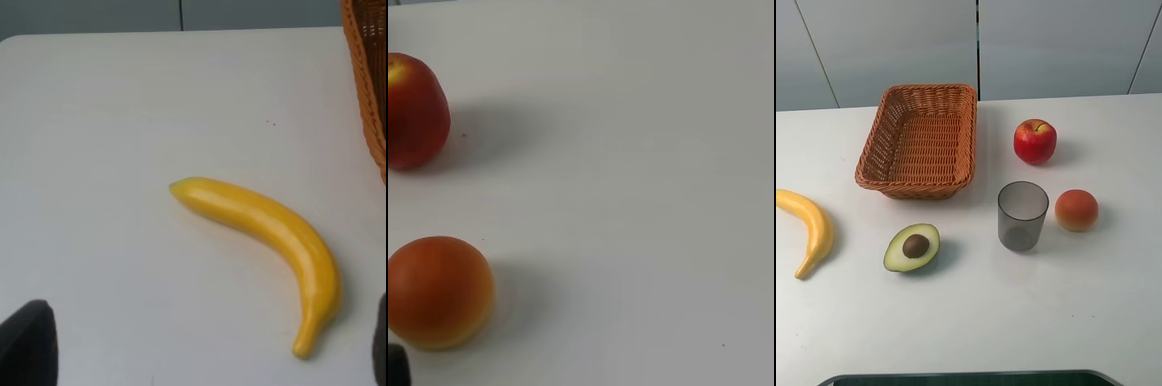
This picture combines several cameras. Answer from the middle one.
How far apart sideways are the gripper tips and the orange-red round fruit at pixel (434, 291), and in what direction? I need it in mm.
left 121

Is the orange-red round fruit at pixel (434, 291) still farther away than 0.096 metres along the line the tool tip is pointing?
Yes.

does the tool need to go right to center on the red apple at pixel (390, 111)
No.

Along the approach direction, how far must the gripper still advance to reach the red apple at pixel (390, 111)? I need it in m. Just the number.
0.366

